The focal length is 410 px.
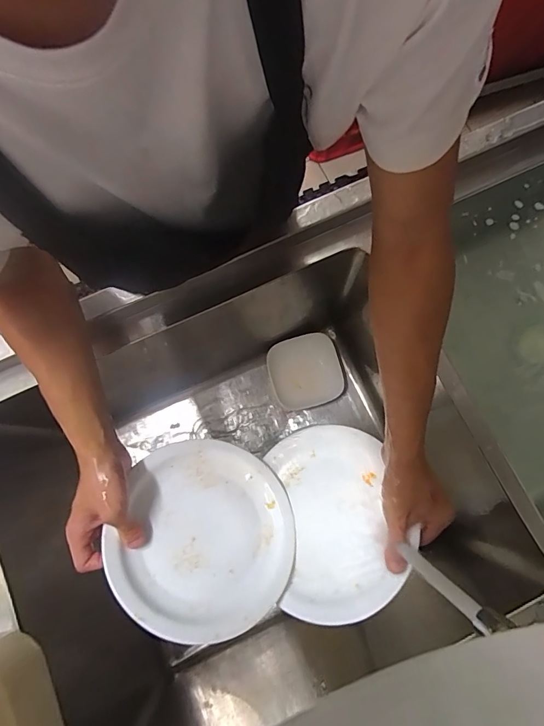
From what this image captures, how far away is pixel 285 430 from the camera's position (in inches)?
34.87

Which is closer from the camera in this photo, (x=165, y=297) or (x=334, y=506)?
(x=334, y=506)

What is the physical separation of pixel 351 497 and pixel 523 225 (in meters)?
0.473

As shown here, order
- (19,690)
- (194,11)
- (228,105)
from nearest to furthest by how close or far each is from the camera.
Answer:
(194,11)
(228,105)
(19,690)

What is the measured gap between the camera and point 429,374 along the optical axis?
0.409 m

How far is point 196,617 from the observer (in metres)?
0.449

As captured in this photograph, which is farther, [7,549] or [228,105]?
[7,549]

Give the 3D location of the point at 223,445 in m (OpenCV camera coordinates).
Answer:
(-0.068, 0.115, 0.565)

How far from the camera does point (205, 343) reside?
0.922 m

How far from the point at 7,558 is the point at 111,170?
521 mm

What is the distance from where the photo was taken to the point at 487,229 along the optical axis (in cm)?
61.0

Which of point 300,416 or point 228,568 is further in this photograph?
point 300,416

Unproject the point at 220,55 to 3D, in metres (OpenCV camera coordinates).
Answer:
(-0.025, -0.150, 0.198)

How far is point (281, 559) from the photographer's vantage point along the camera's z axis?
50.9cm

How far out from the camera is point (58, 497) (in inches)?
24.90

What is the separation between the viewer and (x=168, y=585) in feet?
1.510

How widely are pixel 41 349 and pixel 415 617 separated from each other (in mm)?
791

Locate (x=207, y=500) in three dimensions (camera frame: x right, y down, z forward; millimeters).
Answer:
(-84, 179, 528)

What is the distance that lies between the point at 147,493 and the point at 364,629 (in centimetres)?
56.0

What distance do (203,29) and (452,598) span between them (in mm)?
420

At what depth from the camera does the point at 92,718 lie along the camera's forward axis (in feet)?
1.707

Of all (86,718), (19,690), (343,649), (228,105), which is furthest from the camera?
(343,649)

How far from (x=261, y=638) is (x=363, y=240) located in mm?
764
